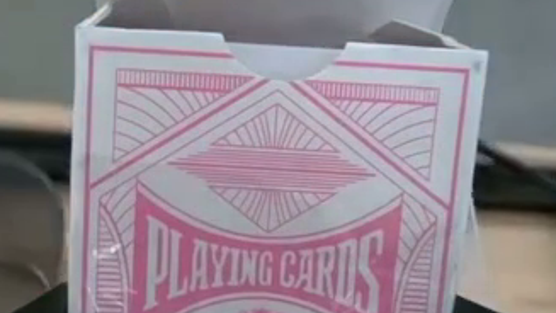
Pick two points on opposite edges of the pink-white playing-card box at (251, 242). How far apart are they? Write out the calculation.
Actual size ≈ 6.1 cm
Opposite edges: (72, 239), (459, 247)
Size in pixels = √((459 − 72)² + (247 − 239)²) = 387 px
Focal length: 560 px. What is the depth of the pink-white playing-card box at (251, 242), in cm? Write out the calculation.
Distance from the camera = focal length × actual size / size in pixels = 560 × 6.1 / 387 = 8.8 cm
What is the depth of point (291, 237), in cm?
8.6
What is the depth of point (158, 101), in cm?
8.3
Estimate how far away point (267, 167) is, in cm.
8.5
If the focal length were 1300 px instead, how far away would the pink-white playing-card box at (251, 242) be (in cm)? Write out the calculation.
Distance from the camera = focal length × actual size / size in pixels = 1300 × 6.1 / 387 = 20.5 cm
